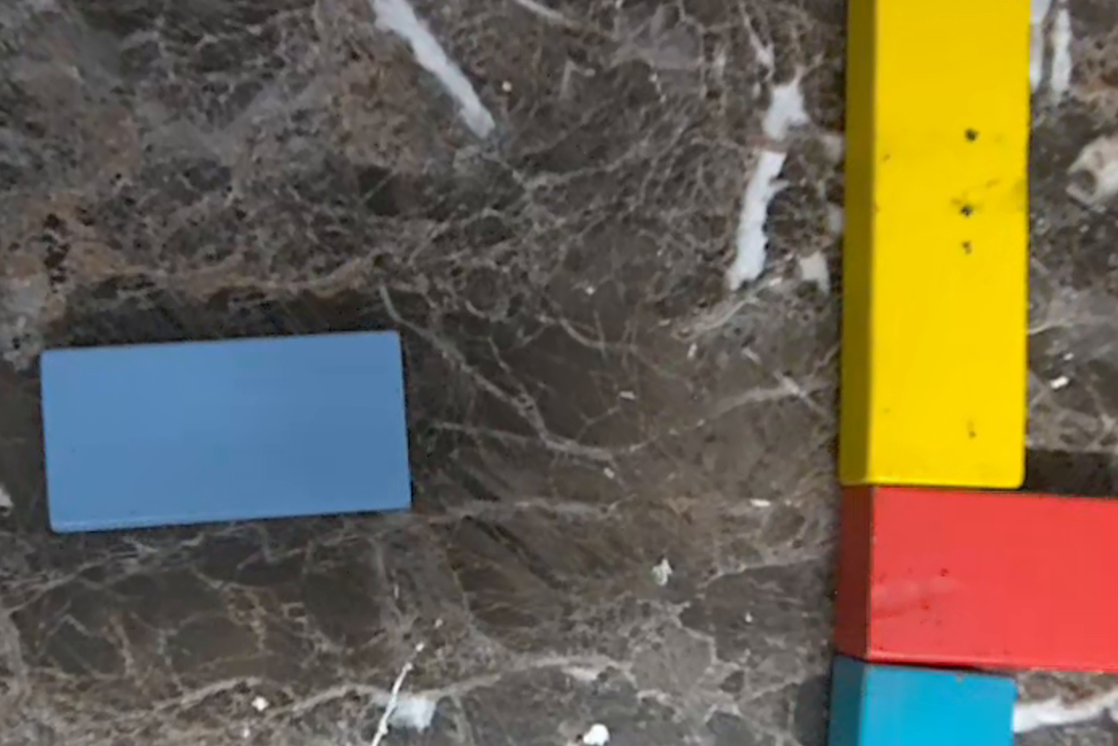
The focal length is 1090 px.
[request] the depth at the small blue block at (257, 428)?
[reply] 0.185 m
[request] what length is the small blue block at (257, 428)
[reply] 0.060 m
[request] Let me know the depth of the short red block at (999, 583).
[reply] 0.194 m
